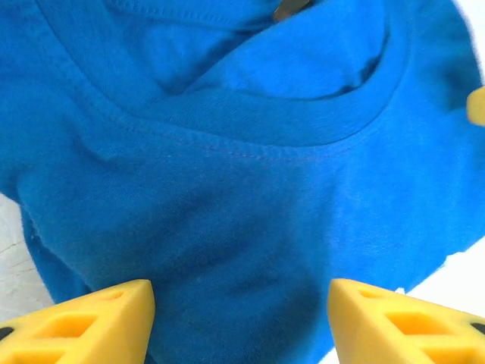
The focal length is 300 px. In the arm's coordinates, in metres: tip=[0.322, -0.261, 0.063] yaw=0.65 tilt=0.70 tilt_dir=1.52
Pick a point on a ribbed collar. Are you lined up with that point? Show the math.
Ribbed collar: pixel (303, 125)
Where the gripper would land if it went straight down: (228, 288)
Offset right in the picture ≈ 0.031 m
Offset up in the picture ≈ 0.058 m
Picture right, in the arm's axes = (cos(yaw), sin(yaw)) = (cos(0.65), sin(0.65)) = (0.796, 0.605)
Picture up, in the arm's axes = (-sin(yaw), cos(yaw)) = (-0.605, 0.796)
Move = offset right · picture right + offset up · picture up = 0.031 · (0.796, 0.605) + 0.058 · (-0.605, 0.796) = (-0.010, 0.065) m
Target = tip + move = (0.322, -0.261) + (-0.010, 0.065) = (0.312, -0.196) m
Distance to move = √((-0.010)² + 0.065²) = 0.066 m
Lined up (within 0.02 m)? 0.066 ≥ 0.02, so no
